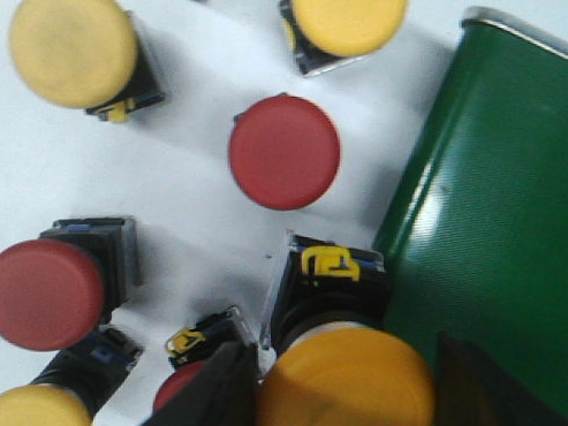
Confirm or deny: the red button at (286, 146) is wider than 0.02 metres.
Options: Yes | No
Yes
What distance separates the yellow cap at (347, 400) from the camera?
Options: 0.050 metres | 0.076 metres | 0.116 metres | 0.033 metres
0.116 metres
